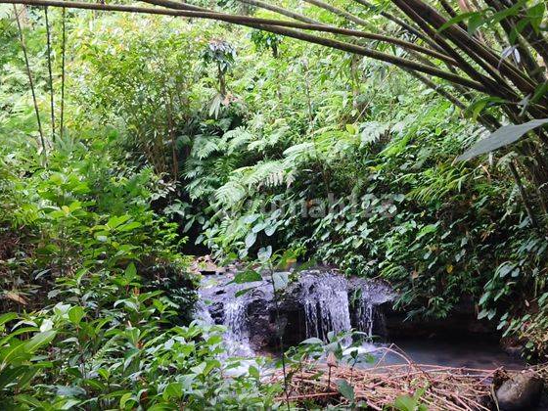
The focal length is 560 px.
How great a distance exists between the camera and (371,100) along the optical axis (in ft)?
20.4

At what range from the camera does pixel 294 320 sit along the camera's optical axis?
494 cm

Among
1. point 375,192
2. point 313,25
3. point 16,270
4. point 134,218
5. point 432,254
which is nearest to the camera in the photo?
point 313,25

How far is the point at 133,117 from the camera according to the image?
7.68 m

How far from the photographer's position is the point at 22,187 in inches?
118

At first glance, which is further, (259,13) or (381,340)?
(259,13)

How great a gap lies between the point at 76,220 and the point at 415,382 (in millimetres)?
1768

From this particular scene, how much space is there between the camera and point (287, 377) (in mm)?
1862

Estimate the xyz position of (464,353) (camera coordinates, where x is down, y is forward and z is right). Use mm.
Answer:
(1128, 4211, 1447)

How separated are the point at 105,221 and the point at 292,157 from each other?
3.06 metres

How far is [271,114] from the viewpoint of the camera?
7.19 meters

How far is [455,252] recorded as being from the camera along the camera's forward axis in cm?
441

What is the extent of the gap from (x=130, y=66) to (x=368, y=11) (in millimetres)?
4925

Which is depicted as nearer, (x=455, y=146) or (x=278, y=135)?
(x=455, y=146)

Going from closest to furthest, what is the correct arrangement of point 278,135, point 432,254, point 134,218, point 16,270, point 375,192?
1. point 16,270
2. point 134,218
3. point 432,254
4. point 375,192
5. point 278,135

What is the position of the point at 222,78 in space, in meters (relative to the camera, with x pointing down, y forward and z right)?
(-1.71, 7.64, -0.69)

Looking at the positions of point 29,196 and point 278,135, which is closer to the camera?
point 29,196

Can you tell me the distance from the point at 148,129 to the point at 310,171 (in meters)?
2.67

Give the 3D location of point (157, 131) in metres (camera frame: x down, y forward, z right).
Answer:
(-0.99, 7.63, -1.56)

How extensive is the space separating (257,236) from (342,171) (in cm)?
125

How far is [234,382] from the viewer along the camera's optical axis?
203cm

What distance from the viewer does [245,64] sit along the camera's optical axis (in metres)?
8.68

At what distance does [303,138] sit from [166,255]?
10.2 ft
